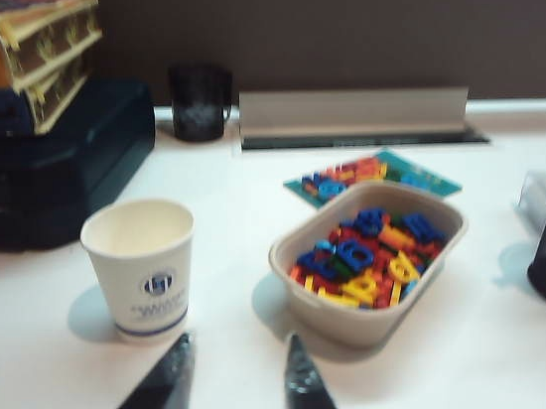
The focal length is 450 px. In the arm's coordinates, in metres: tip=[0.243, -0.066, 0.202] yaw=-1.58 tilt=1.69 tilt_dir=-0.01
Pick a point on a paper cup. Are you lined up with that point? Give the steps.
Paper cup: pixel (142, 269)
Spot straight below the gripper: below the image
Offset right in the image ≈ -0.083 m
Offset up in the image ≈ 0.169 m
Image right, in the arm's axes = (cos(yaw), sin(yaw)) = (cos(-1.58), sin(-1.58)) = (-0.009, -1.000)
Image up, in the arm's axes = (-sin(yaw), cos(yaw)) = (1.000, -0.009)
Move = offset right × image right + offset up × image up = -0.083 × (-0.009, -1.000) + 0.169 × (1.000, -0.009) = (0.170, 0.081) m
Target = tip + move = (0.243, -0.066) + (0.170, 0.081) = (0.413, 0.015) m
Distance to move = √(0.170² + 0.081²) = 0.188 m
Lined up (within 0.02 m)? 0.188 ≥ 0.02, so no
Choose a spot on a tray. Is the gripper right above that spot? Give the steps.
Tray: pixel (301, 265)
Spot straight below the gripper: below the image
Offset right in the image ≈ 0.022 m
Offset up in the image ≈ 0.238 m
Image right, in the arm's axes = (cos(yaw), sin(yaw)) = (cos(-1.58), sin(-1.58)) = (-0.009, -1.000)
Image up, in the arm's axes = (-sin(yaw), cos(yaw)) = (1.000, -0.009)
Move = offset right × image right + offset up × image up = 0.022 × (-0.009, -1.000) + 0.238 × (1.000, -0.009) = (0.238, -0.024) m
Target = tip + move = (0.243, -0.066) + (0.238, -0.024) = (0.481, -0.090) m
Distance to move = √(0.238² + (-0.024)²) = 0.239 m
Lined up (within 0.02 m)? 0.239 ≥ 0.02, so no
